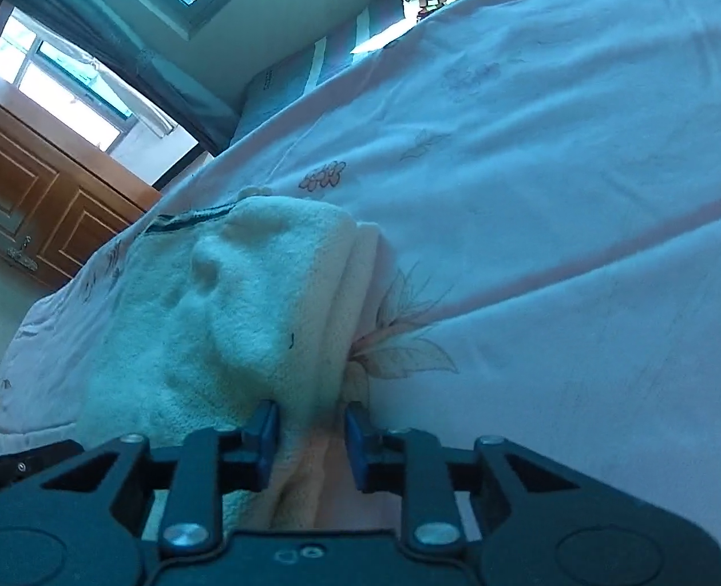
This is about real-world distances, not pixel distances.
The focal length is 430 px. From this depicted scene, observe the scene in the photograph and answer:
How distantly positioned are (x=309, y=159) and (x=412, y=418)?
0.22 m

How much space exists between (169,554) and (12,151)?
276.0cm

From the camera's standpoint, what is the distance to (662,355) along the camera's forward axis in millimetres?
108

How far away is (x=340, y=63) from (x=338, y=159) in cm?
118.1

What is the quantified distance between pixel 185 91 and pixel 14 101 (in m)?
1.37

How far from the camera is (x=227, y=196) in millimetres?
373

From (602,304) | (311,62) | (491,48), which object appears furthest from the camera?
(311,62)

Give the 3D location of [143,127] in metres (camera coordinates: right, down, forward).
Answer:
(-2.080, -1.661, 3.581)

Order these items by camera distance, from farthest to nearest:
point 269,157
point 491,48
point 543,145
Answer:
1. point 269,157
2. point 491,48
3. point 543,145

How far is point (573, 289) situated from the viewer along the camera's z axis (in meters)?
0.14

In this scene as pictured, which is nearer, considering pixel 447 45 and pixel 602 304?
pixel 602 304

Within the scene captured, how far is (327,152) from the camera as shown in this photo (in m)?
0.30

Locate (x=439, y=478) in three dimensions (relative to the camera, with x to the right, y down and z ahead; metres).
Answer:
(0.016, 0.036, 0.077)

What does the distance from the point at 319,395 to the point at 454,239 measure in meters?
0.09

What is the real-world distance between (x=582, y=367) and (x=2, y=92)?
120.34 inches

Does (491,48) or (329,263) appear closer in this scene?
(329,263)

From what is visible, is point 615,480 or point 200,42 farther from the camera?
point 200,42

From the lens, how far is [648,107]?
150 millimetres

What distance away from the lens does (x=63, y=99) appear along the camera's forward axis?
3.20 m

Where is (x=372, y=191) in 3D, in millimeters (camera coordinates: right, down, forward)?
(8, -58, 241)

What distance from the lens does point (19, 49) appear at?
8.742 feet

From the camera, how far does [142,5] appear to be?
4.633 ft

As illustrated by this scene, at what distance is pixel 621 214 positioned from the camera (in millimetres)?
140
